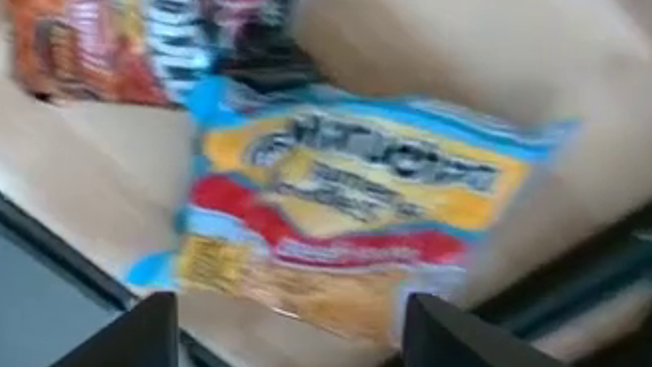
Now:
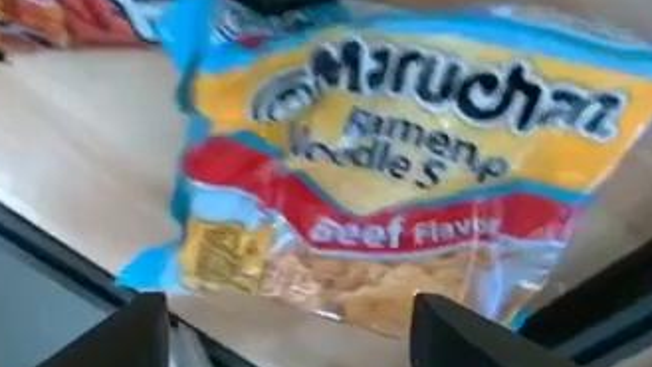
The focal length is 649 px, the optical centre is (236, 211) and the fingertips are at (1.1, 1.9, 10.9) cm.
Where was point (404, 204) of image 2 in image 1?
[349, 232]
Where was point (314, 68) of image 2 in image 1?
[288, 131]
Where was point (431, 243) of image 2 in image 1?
[365, 262]
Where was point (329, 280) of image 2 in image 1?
[288, 286]
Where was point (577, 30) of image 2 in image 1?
[468, 121]
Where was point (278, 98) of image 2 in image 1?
[260, 150]
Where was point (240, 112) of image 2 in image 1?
[233, 158]
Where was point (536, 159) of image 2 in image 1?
[442, 207]
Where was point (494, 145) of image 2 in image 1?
[412, 195]
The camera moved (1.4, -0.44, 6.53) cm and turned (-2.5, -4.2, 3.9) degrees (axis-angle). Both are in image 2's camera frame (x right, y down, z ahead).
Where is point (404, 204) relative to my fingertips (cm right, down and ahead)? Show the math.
Match in image 1: (349, 232)
Lens distortion: small
With the camera's turn undone = (349, 232) rotated by (2.5, 4.2, -3.9) degrees = (399, 194)
Parallax in y = 194 − 204 = -10 px
Pixels from centre = 194 − 211 = -17 px
Depth = (focal length × move down − pixels from centre × move ahead) / parallax = (649 × (-0.44) − (-17) × 6.53) / (-10) = (-285.56 − (-111.01)) / (-10) = -174.55 / (-10) = 17.5 cm
Right of the camera = (x − centre x) × depth / focal length = (404 − 236) × 17.5 / 649 = 4.5 cm
Down from the camera = (y − centre y) × depth / focal length = (204 − 211) × 17.5 / 649 = -0.2 cm
From the fingertips = (right, down, depth) − fingertips = (4.5, -0.2, 17.5) − (1.1, 1.9, 10.9) = (3.4, -2.1, 6.6) cm
Would the fingertips close on that exact spot? no
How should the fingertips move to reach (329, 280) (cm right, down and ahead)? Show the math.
Match in image 1: (288, 286)
Lens distortion: small
With the camera's turn undone = (288, 286) rotated by (2.5, 4.2, -3.9) degrees = (340, 253)
Parallax in y = 253 − 280 = -27 px
Pixels from centre = 253 − 211 = 42 px
Depth = (focal length × move down − pixels from centre × move ahead) / parallax = (649 × (-0.44) − 42 × 6.53) / (-27) = (-285.56 − 274.26) / (-27) = -559.82 / (-27) = 20.7 cm
Right of the camera = (x − centre x) × depth / focal length = (329 − 236) × 20.7 / 649 = 3.0 cm
Down from the camera = (y − centre y) × depth / focal length = (280 − 211) × 20.7 / 649 = 2.2 cm
From the fingertips = (right, down, depth) − fingertips = (3.0, 2.2, 20.7) − (1.1, 1.9, 10.9) = (1.9, 0.3, 9.8) cm
Would the fingertips close on that exact spot? no
